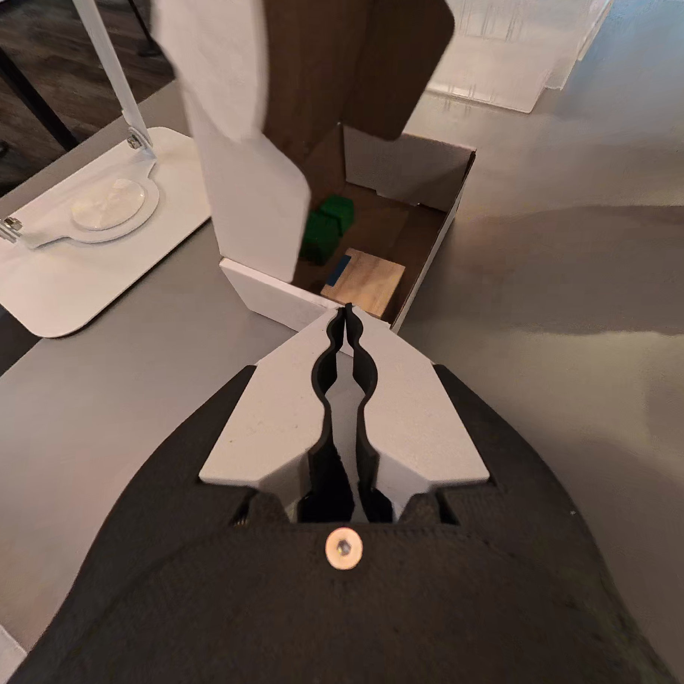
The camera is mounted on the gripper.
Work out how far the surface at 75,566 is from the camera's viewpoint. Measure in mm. 160 mm
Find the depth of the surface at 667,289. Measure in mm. 204 mm
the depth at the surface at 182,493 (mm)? 62 mm
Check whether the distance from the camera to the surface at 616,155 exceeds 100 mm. yes
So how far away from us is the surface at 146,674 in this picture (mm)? 38 mm
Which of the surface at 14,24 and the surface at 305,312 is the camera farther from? the surface at 14,24
